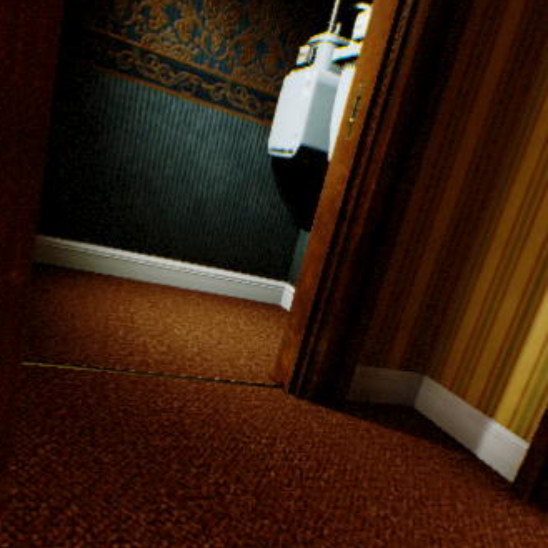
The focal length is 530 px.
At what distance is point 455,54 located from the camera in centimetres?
192

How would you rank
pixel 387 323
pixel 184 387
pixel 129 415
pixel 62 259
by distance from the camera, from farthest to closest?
1. pixel 62 259
2. pixel 387 323
3. pixel 184 387
4. pixel 129 415

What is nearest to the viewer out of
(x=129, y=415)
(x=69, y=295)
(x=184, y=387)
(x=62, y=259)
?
(x=129, y=415)

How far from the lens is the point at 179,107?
132 inches

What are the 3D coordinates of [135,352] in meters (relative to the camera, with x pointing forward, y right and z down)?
(2.14, -0.56, 0.33)

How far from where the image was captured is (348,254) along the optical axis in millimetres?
2004

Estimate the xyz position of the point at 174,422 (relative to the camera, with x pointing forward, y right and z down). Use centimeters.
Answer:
(161, -31, 47)

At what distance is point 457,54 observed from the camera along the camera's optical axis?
204 centimetres

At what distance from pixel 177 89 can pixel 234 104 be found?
345 millimetres

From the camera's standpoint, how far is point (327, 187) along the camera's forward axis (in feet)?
7.01

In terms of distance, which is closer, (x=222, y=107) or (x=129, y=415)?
(x=129, y=415)

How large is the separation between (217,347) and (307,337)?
564 mm

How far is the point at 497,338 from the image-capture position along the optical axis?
2.01m

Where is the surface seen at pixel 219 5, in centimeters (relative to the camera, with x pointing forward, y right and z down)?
(331, -30, -145)

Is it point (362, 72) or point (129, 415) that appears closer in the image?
point (129, 415)

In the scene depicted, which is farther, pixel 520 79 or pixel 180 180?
pixel 180 180

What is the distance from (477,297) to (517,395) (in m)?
0.45

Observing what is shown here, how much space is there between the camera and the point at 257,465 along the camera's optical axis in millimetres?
1469

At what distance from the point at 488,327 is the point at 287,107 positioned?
182 cm

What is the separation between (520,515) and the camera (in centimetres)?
156

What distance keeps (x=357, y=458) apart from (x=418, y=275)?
2.80 ft

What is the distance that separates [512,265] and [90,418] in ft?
5.22

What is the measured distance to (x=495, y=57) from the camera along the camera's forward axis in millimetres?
2094
